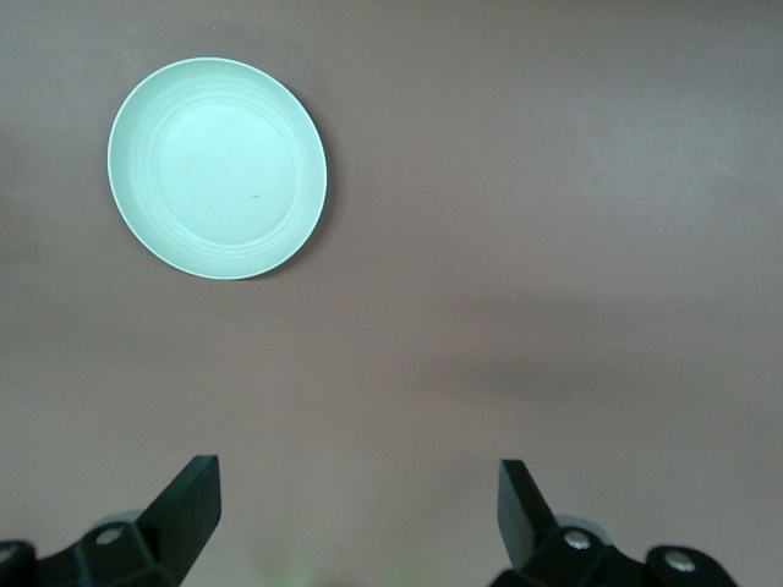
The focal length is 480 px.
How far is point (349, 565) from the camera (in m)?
0.648
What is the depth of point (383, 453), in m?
0.609
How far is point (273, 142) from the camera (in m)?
0.508
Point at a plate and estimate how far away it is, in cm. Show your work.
Position in the image: (218, 159)
Opposite edges: (217, 58), (217, 278)
Size in pixels = 278 - 58 = 220 px
Physical size ≈ 22.7 cm
Distance = focal length * physical size / size in pixels = 480 * 22.7 / 220 = 49.5 cm
